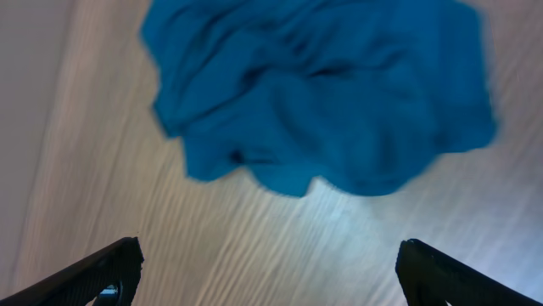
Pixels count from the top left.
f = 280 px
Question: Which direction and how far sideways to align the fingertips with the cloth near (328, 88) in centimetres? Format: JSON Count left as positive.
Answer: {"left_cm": -5.3}

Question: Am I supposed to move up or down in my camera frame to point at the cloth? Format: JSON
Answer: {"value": "up"}

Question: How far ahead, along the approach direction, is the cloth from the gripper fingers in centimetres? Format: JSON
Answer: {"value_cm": 17.8}

